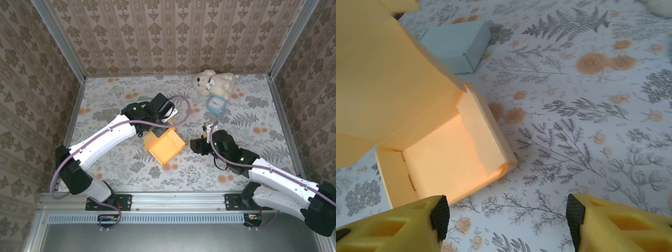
Query: Is the separation between the box at column 441, row 158 and the tool tip below 10 centimetres?
Result: No.
